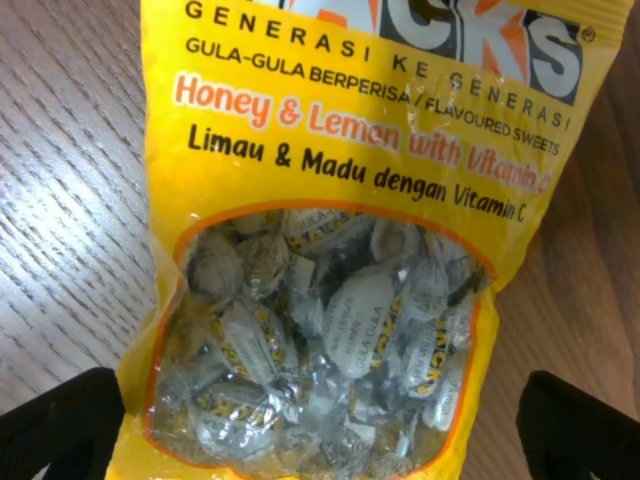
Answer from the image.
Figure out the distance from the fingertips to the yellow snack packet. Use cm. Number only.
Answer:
5.8
